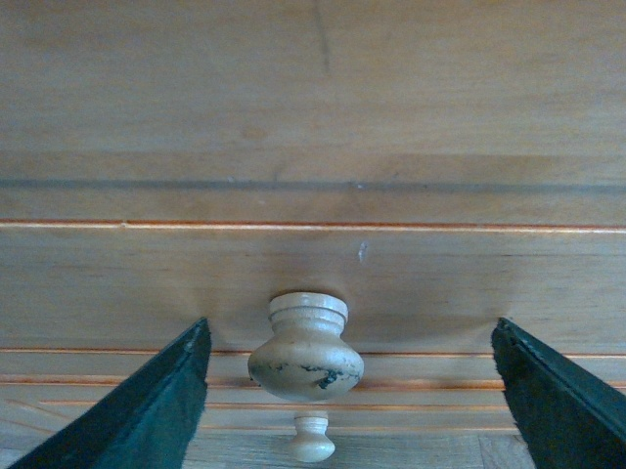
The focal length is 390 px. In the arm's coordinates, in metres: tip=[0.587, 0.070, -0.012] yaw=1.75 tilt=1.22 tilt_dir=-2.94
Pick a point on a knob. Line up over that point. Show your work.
Knob: at (305, 359)
Where the gripper would land: (344, 326)
Error right in the picture ≈ -0.008 m
Error up in the picture ≈ -0.018 m
Picture right, in the arm's axes = (cos(yaw), sin(yaw)) = (cos(1.75), sin(1.75)) = (-0.178, 0.984)
Picture up, in the arm's axes = (-sin(yaw), cos(yaw)) = (-0.984, -0.178)
Move = error right * picture right + error up * picture up = -0.008 * (-0.178, 0.984) + (-0.018) * (-0.984, -0.178) = (0.019, -0.005) m
New position = tip + move = (0.587, 0.070) + (0.019, -0.005) = (0.606, 0.065) m
Length of the move = sqrt(0.019^2 + (-0.005)^2) = 0.01965 m
Lined up already (within 0.02 m)? 0.01965 < 0.02, so yes
